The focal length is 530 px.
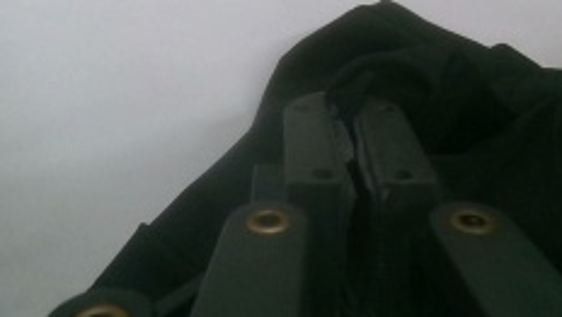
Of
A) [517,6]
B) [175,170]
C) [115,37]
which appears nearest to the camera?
[175,170]

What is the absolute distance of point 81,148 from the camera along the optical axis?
20.7 centimetres

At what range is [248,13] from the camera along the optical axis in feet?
0.944

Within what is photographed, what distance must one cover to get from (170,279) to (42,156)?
7.1 cm

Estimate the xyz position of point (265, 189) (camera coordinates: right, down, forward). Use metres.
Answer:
(-0.003, 0.005, 0.090)

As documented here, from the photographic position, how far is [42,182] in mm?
193

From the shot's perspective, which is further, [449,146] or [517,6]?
[517,6]

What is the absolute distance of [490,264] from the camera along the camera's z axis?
0.063m

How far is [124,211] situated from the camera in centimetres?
19.6

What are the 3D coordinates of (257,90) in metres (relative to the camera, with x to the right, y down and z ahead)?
(-0.011, -0.033, 0.252)

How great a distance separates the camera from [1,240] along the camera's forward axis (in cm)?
17.7

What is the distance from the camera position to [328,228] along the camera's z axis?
81 millimetres

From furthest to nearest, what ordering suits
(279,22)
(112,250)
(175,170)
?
(279,22)
(175,170)
(112,250)

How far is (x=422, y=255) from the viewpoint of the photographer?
0.245 feet

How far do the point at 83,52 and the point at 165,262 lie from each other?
0.372 feet

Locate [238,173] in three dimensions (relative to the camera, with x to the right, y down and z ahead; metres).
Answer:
(-0.016, 0.005, 0.199)

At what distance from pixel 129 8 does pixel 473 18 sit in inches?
9.07

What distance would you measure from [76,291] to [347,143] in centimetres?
11.6

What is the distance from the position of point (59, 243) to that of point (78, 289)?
1.8 cm

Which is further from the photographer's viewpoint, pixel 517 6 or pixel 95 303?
pixel 517 6

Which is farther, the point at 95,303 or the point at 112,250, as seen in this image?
the point at 112,250

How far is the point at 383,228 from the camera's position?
0.262 ft
